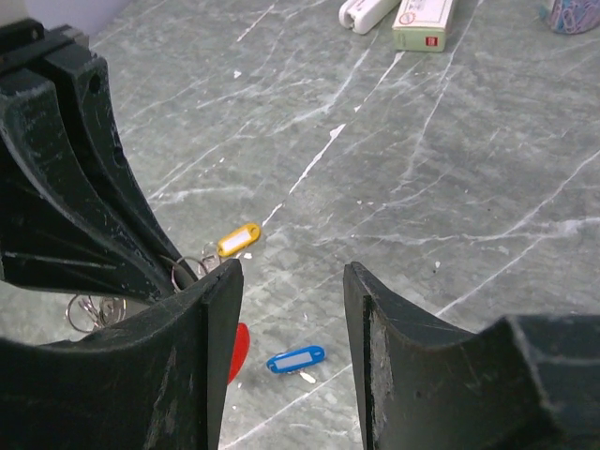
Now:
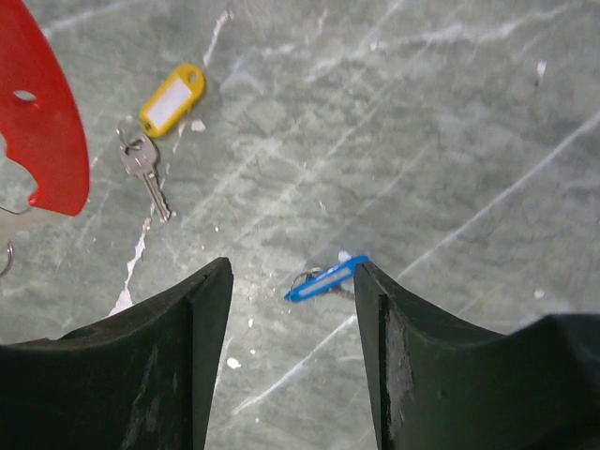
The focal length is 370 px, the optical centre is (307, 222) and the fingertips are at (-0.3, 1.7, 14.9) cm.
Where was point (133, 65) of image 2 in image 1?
[224, 217]
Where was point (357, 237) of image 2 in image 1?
[321, 339]
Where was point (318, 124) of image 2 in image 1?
[314, 269]
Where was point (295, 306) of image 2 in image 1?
[272, 377]
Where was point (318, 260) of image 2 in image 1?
[294, 349]
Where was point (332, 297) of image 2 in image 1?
[297, 376]
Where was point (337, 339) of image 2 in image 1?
[292, 409]
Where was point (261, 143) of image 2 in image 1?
[280, 273]
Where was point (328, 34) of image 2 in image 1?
[330, 225]
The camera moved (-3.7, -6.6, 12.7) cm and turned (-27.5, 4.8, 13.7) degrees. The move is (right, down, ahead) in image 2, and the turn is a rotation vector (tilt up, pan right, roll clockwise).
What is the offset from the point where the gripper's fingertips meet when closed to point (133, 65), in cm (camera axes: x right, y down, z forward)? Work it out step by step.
Same point in image 1: (224, 217)
Lens distortion: small, but the parallax is too slight for a reliable depth
Estimated depth ≈ 21.6 cm
Right of the camera ≈ -10.3 cm
Down from the camera ≈ -9.3 cm
Offset = (right, down, depth) - fingertips = (-10.3, -9.3, 21.6) - (-0.3, 1.7, 14.9) = (-10.0, -11.0, 6.7) cm
Between the fingers? no
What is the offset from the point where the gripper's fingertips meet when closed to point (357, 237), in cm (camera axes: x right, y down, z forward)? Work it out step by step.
Same point in image 1: (321, 339)
Lens distortion: small
Corrected for the turn = (321, 339) rotated by (27.5, -4.8, -13.7) degrees = (295, 156)
Parallax in y = 156 - 237 = -81 px
Pixels from centre = 156 - 222 = -66 px
Depth = (focal length * move down - pixels from centre * move ahead) / parallax = (370 * (-6.6) - (-66) * 12.7) / (-81) = (-2442 - (-838.2)) / (-81) = -1603.8 / (-81) = 19.8 cm
Right of the camera = (x - centre x) * depth / focal length = (357 - 307) * 19.8 / 370 = 2.7 cm
Down from the camera = (y - centre y) * depth / focal length = (237 - 222) * 19.8 / 370 = 0.8 cm
Offset = (right, down, depth) - fingertips = (2.7, 0.8, 19.8) - (-0.3, 1.7, 14.9) = (3.0, -0.9, 4.9) cm
Between the fingers? no
